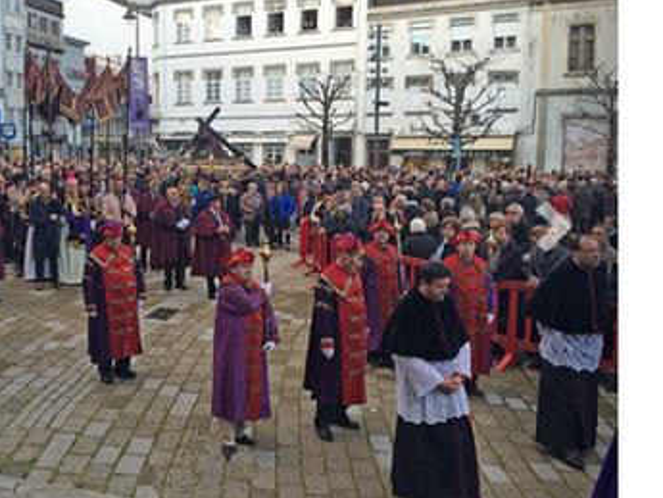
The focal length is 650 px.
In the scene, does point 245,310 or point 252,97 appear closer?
point 245,310

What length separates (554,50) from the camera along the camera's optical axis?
411 cm

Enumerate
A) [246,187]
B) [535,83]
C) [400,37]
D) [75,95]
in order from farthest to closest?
[246,187], [75,95], [400,37], [535,83]

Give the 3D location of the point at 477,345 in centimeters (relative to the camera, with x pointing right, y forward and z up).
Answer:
(114, 552, -76)

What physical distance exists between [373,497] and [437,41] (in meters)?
3.14

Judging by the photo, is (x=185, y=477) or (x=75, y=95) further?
(x=75, y=95)

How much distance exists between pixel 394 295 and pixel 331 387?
1913 mm

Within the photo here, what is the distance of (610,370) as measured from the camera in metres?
4.71

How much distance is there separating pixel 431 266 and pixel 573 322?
1.16 metres

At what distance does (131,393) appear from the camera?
15.4 feet

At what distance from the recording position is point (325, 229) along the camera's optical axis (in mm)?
8201

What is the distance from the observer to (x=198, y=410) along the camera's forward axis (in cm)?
446

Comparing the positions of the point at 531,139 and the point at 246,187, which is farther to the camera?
the point at 246,187

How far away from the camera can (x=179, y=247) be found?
28.1 ft

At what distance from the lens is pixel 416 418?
3.63 meters

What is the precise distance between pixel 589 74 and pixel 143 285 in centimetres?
579

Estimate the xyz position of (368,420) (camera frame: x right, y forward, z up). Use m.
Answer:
(0.24, 4.69, -1.19)

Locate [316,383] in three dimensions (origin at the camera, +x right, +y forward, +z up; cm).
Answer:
(-11, 434, -88)

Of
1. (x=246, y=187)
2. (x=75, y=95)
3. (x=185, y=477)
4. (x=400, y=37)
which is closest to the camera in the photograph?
(x=185, y=477)

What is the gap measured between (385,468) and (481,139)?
114 inches

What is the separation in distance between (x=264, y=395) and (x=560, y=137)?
93.7 inches

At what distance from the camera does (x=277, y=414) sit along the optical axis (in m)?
4.58

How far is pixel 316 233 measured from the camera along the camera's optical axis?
9866mm
